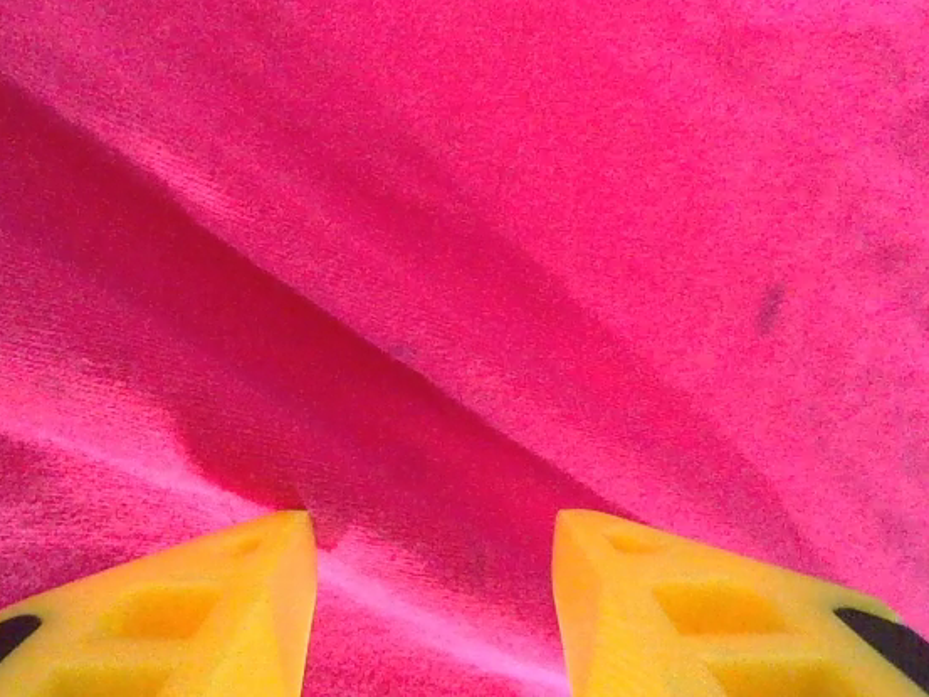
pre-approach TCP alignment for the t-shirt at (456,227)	0.4 cm right, 3.5 cm up
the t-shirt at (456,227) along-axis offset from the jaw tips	3.4 cm
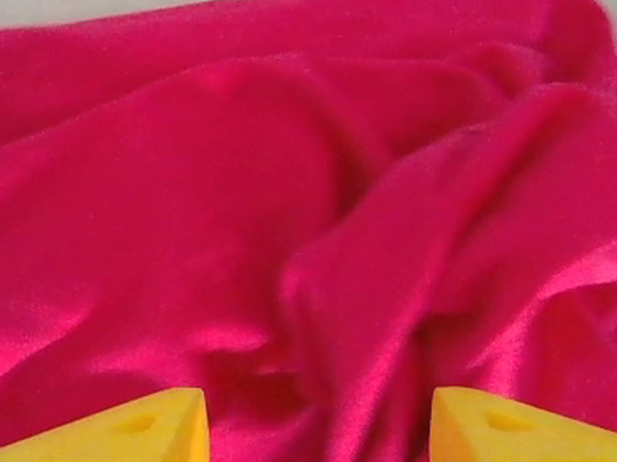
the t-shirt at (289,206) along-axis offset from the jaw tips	10.7 cm
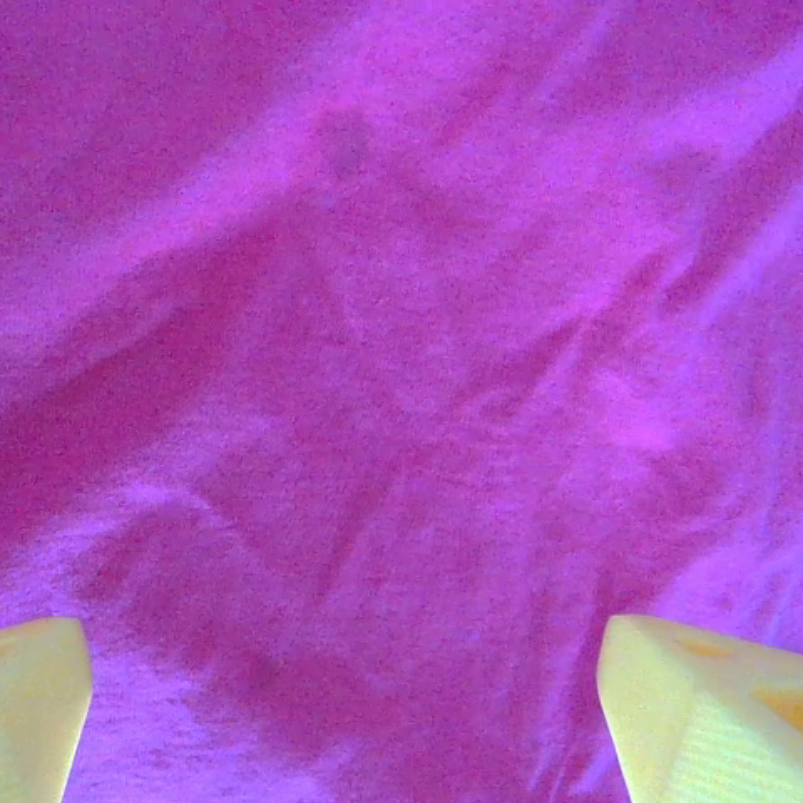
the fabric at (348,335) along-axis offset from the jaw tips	6.7 cm
